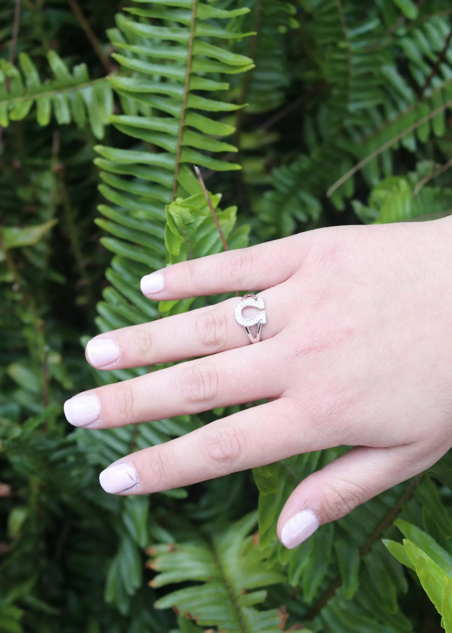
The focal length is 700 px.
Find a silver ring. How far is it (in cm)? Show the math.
Pixel: (253, 320)
Endpoints: (248, 294), (255, 342)
Span in pixels = sqrt((255 - 248)^2 + (342 - 294)^2) = 49 px
Real span ≈ 1.9 cm
Depth = focal length * real span / span in pixels = 700 * 1.9 / 49 = 27.1 cm
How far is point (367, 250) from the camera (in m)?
0.27
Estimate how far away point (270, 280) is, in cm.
27.6
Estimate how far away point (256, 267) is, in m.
0.28
